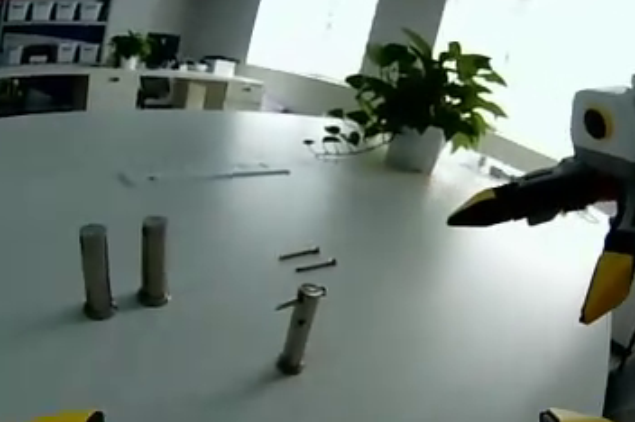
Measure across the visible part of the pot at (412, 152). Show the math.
Real size ≈ 13.5 cm
Edges: (388, 151), (441, 151)
Apparent size = 441 - 388 = 53 px
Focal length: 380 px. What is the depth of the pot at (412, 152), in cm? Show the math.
Depth = focal length × real size / apparent size = 380 × 13.5 / 53 = 96.8 cm
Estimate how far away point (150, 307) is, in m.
0.27
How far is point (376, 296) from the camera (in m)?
0.35
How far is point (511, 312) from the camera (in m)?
0.38
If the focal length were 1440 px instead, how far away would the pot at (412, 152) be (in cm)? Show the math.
Depth = focal length × real size / apparent size = 1440 × 13.5 / 53 = 366.8 cm
